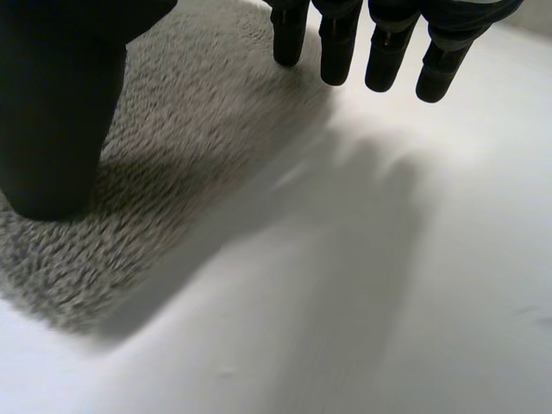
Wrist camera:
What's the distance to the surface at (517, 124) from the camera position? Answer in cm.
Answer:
24.8 cm
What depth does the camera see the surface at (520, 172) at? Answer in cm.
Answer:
20.1 cm
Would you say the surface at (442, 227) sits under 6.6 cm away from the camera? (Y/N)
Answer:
N
